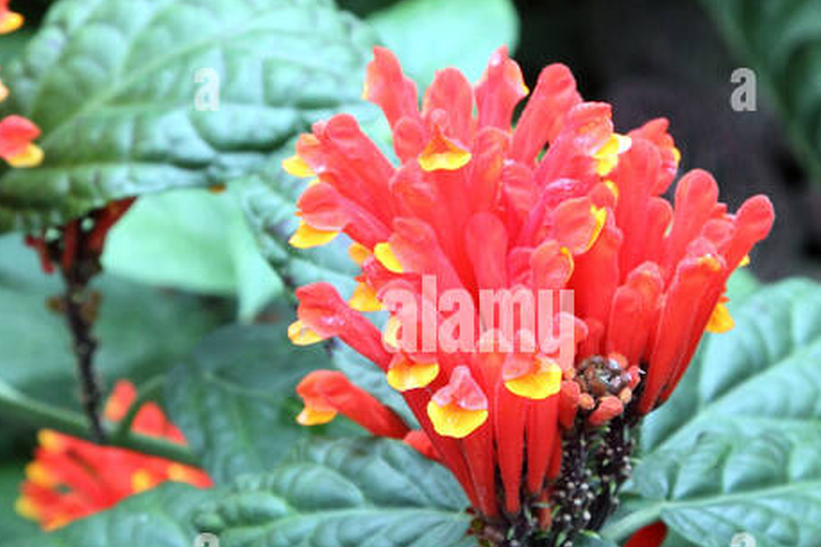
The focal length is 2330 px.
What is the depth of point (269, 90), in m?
0.47
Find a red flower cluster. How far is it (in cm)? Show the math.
Location: (508, 270)
Endpoints: (294, 238), (723, 302)
Size in the image = sqrt((723 - 294)**2 + (302 - 238)**2) = 434 px
True size ~ 7.7 cm
Distance from the camera = focal length * true size / size in the image = 2330 * 7.7 / 434 = 41.3 cm
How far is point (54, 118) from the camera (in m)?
0.50
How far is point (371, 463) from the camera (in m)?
0.45
